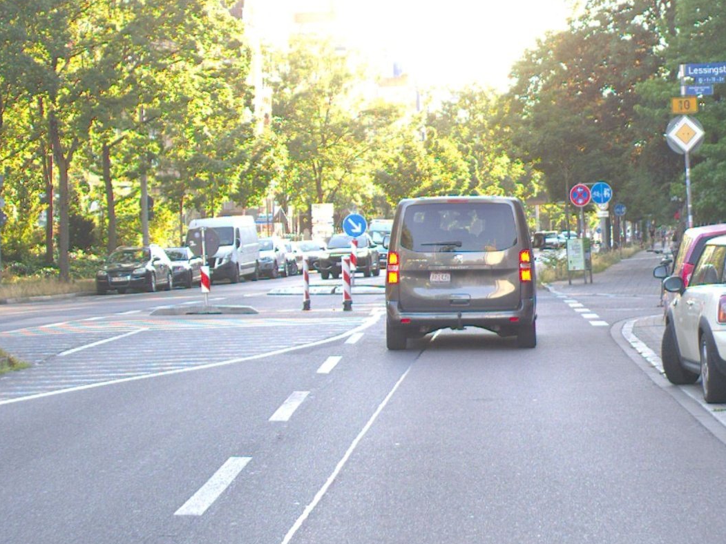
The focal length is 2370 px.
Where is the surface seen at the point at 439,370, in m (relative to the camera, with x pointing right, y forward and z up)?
(0.84, 25.95, -1.07)

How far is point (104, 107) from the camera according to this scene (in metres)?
78.7

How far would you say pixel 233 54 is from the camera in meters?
78.9

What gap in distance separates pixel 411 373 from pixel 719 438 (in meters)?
8.46

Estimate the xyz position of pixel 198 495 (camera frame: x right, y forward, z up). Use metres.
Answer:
(-0.96, 13.95, -1.30)

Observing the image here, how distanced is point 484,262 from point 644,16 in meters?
52.6

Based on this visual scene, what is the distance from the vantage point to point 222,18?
70.3 meters

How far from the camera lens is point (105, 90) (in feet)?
234

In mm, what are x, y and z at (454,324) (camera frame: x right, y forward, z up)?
(1079, 28069, -620)

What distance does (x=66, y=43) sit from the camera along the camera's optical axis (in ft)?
213

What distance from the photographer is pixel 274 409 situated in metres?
20.5

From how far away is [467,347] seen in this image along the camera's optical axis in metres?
30.3

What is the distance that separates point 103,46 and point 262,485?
59173 mm

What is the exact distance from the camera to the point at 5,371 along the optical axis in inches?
985

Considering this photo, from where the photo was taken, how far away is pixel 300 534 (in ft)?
39.7
